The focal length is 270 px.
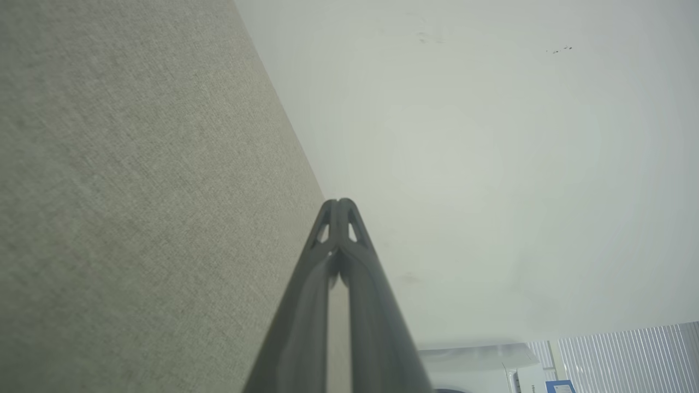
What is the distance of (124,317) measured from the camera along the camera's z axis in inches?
5.27

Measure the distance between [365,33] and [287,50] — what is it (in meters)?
0.15

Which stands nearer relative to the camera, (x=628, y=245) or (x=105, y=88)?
(x=105, y=88)

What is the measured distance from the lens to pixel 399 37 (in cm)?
50.4

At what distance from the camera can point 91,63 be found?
0.464 ft

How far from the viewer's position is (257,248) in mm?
249

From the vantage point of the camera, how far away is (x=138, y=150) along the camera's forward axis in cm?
15.9

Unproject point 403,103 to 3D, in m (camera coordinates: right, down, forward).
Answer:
(0.116, -0.175, 0.572)

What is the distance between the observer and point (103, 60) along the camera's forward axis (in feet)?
0.49

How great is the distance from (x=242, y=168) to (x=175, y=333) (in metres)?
0.14

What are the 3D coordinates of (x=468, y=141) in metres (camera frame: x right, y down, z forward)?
(0.275, -0.102, 0.617)

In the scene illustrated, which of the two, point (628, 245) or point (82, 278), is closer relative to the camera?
point (82, 278)

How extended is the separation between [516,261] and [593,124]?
0.45 metres

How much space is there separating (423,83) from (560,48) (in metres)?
0.27

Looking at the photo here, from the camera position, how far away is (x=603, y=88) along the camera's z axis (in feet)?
1.79

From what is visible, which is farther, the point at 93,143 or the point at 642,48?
the point at 642,48

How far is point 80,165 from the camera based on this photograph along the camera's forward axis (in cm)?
12.8

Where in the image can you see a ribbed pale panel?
(628, 355)
